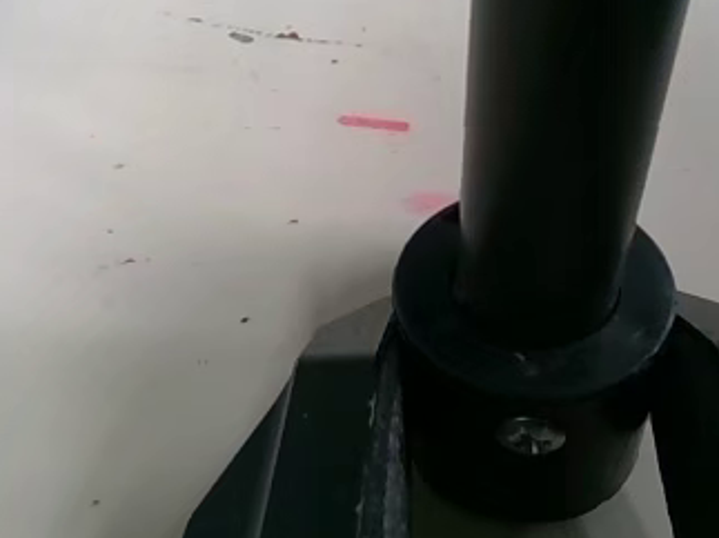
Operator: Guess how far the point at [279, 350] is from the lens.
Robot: 11.6 cm
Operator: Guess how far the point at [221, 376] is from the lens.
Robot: 11.3 cm
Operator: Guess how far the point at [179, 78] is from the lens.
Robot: 15.3 cm
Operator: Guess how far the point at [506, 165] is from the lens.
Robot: 7.1 cm
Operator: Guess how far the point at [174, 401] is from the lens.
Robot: 11.0 cm
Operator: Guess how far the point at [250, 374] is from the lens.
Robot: 11.3 cm
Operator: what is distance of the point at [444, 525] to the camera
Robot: 9.9 cm
